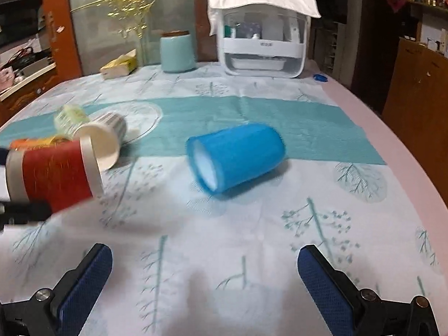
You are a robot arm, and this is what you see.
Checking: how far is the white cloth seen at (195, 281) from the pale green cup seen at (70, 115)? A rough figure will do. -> 33 cm
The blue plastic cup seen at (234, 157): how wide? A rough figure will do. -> 7 cm
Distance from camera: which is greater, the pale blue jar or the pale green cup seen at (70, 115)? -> the pale blue jar
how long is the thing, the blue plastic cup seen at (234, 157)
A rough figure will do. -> 12 cm
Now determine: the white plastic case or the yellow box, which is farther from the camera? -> the yellow box
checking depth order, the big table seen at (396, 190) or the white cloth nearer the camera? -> the white cloth
